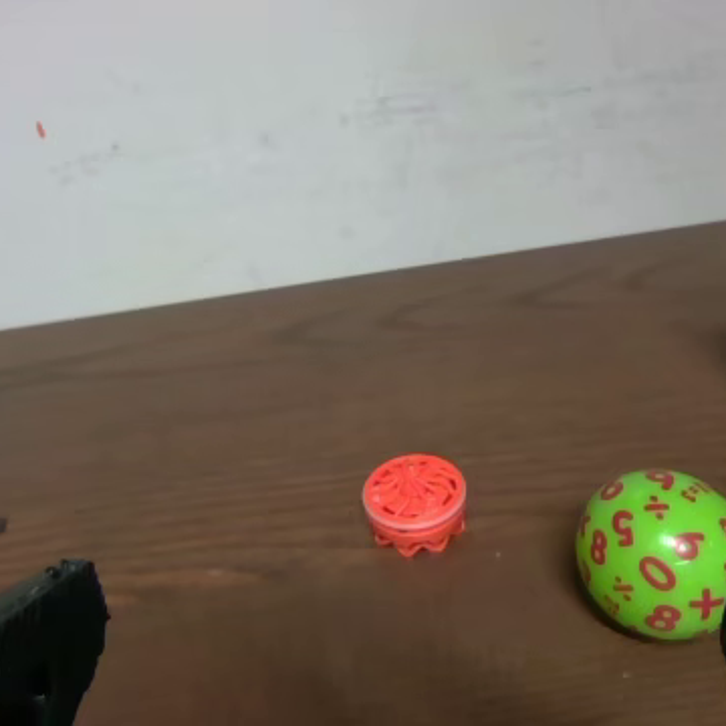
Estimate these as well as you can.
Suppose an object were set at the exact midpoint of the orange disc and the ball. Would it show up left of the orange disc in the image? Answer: no
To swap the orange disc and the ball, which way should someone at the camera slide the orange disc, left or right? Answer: right
